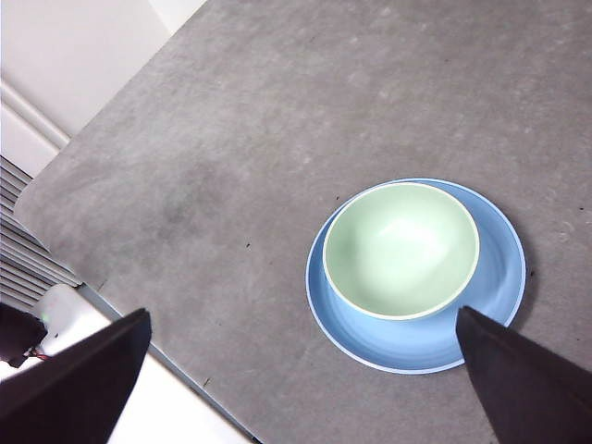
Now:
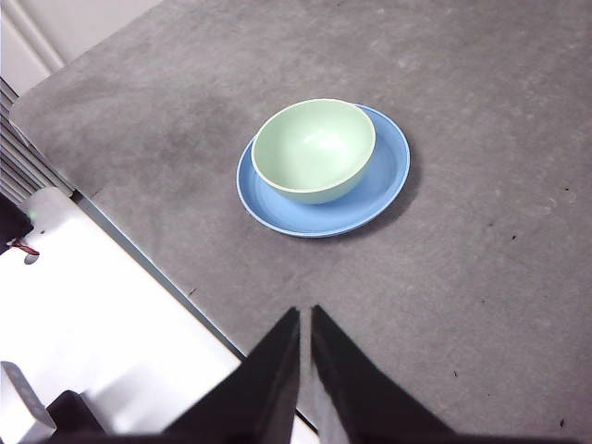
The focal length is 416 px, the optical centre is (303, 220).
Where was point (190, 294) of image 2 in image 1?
[204, 385]
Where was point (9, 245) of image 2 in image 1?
[26, 355]
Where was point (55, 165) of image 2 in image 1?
[61, 260]
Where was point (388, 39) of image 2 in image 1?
[365, 69]
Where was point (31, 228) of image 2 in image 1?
[45, 332]
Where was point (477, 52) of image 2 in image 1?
[460, 67]
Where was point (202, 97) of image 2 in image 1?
[190, 165]
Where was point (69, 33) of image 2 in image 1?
[66, 107]
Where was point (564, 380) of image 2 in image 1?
out of view
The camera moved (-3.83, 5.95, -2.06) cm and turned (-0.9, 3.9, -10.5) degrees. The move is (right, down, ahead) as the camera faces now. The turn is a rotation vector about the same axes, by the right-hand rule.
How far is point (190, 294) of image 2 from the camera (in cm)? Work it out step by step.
Match in image 1: (204, 385)
Lens distortion: small
Without the rotation = (204, 385) rotated by (0.9, -3.9, 10.5) degrees = (146, 357)
Parallax in y = 357 - 294 = 63 px
Pixels from centre = 357 - 220 = 137 px
Depth = (focal length * move down - pixels from centre * move ahead) / parallax = (416 * 5.95 - 137 * (-2.06)) / 63 = (2475.2 - (-282.22)) / 63 = 2757.42 / 63 = 43.8 cm
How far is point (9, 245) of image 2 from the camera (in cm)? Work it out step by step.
Match in image 1: (26, 355)
Lens distortion: small
Without the rotation = (26, 355) rotated by (0.9, -3.9, 10.5) degrees = (-36, 297)
Parallax in y = 297 - 245 = 52 px
Pixels from centre = 297 - 220 = 77 px
Depth = (focal length * move down - pixels from centre * move ahead) / parallax = (416 * 5.95 - 77 * (-2.06)) / 52 = (2475.2 - (-158.62)) / 52 = 2633.82 / 52 = 50.7 cm
